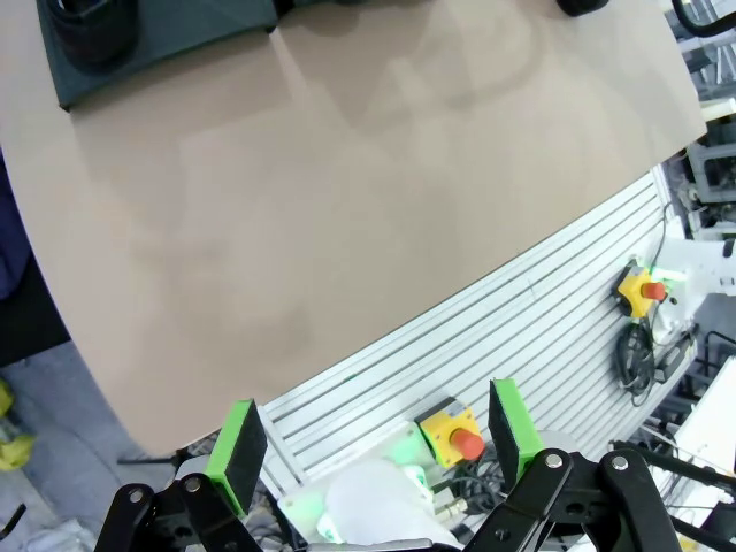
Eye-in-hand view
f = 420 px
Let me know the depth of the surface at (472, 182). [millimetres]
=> 473 mm
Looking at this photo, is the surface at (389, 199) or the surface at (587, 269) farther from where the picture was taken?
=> the surface at (587, 269)
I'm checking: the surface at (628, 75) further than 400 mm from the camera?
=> yes
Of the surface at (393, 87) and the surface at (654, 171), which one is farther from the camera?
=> the surface at (654, 171)
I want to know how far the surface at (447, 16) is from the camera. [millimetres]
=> 450 mm
